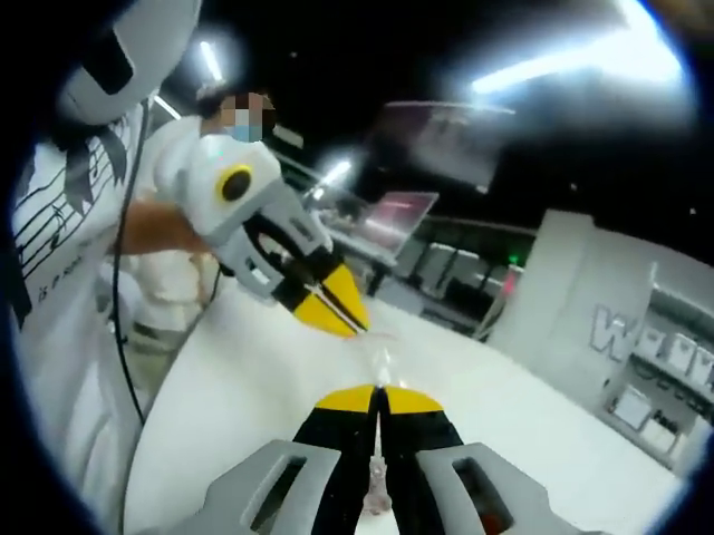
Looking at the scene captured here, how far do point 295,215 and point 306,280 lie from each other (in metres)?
0.050

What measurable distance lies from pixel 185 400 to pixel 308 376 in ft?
0.396

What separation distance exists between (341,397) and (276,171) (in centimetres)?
13.1

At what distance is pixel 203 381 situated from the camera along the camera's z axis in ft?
0.417

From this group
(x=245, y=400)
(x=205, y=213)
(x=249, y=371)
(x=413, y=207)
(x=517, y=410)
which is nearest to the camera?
(x=205, y=213)

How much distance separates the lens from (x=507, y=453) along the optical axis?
167 mm

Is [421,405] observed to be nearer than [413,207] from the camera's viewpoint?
Yes

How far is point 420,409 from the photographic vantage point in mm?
82

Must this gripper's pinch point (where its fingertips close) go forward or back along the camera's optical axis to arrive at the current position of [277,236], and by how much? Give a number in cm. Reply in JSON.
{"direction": "forward", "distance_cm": 4.5}

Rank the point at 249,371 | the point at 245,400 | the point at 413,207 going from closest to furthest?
the point at 245,400 < the point at 249,371 < the point at 413,207

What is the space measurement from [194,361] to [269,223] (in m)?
0.127

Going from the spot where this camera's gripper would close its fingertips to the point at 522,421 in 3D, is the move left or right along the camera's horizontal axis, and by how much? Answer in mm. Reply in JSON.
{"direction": "right", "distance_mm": 206}

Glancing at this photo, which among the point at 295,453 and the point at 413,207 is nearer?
the point at 295,453

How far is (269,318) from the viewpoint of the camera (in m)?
0.282

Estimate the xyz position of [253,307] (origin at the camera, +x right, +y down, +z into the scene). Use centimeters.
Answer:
(-15.7, 4.1, 28.8)

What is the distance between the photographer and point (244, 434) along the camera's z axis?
0.352 ft

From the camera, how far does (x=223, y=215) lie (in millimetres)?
117

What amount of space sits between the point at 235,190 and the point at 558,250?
2.697 metres

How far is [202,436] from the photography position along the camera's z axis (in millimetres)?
86

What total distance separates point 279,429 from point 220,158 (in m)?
0.171

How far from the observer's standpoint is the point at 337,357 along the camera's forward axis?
26.9 centimetres

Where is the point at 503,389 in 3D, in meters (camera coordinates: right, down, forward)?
(0.238, 0.203, 0.342)

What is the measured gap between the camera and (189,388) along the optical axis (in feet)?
0.368

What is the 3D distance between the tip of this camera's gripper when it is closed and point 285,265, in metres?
0.108

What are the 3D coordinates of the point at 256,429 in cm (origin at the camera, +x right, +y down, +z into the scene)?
(-7.4, 9.9, 11.6)

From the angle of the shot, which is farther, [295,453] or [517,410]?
[517,410]

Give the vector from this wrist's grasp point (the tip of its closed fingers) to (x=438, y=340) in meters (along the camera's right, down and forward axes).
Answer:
(0.148, 0.094, 0.399)
